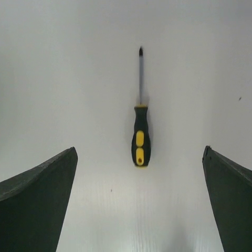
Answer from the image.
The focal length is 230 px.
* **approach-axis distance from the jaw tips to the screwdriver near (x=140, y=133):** 3.7 inches.
